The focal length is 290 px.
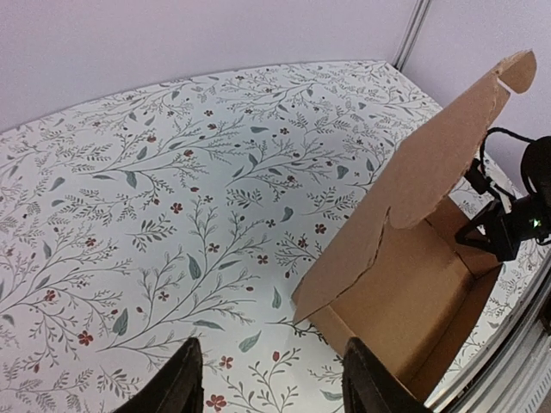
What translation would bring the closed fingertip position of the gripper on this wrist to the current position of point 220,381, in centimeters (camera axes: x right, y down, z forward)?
(-5.5, 13.5, 17.3)

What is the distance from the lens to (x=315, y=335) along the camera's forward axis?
310 millimetres

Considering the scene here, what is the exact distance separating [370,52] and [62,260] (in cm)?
88.2

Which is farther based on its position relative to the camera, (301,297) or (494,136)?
(494,136)

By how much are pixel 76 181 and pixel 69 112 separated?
0.20 metres

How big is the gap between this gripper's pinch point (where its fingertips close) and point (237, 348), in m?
0.23

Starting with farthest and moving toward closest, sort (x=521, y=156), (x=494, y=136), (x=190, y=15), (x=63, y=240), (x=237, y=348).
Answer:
(x=494, y=136) → (x=521, y=156) → (x=190, y=15) → (x=63, y=240) → (x=237, y=348)

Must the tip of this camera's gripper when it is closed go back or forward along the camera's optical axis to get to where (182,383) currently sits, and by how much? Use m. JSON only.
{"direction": "back", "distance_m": 0.022}

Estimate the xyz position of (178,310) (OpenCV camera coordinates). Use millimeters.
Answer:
(-107, 122, 306)

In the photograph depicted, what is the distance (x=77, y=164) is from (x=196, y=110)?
234mm

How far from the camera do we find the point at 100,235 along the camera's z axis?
0.34 m

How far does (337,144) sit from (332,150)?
0.02 m

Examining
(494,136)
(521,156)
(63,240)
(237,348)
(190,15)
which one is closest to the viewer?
(237,348)

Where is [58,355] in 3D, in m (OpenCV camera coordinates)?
(-0.246, 0.176, 0.241)

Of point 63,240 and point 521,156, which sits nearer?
point 63,240

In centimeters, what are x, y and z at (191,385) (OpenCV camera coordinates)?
(-2.6, 5.8, 7.8)

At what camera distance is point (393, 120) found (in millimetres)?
593

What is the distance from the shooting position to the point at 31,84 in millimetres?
399

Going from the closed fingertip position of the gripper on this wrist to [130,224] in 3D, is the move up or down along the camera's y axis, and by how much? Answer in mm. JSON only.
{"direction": "up", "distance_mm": 22}

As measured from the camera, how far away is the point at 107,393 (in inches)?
9.14

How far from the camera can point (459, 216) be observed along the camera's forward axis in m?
0.38

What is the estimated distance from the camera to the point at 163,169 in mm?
420

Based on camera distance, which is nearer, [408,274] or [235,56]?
[408,274]

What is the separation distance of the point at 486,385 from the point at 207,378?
374 mm

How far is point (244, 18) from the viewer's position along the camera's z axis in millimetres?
526

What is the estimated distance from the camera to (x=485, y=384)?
279 millimetres

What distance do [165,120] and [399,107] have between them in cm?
52.1
